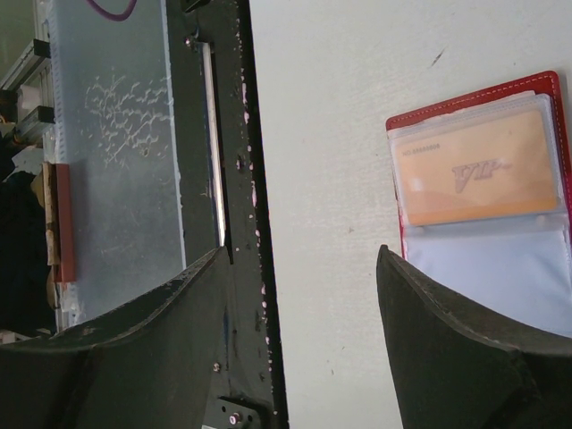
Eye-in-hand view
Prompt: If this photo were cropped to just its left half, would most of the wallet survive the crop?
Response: no

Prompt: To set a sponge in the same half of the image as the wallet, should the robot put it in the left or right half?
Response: right

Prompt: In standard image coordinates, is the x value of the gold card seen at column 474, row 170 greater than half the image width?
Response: yes

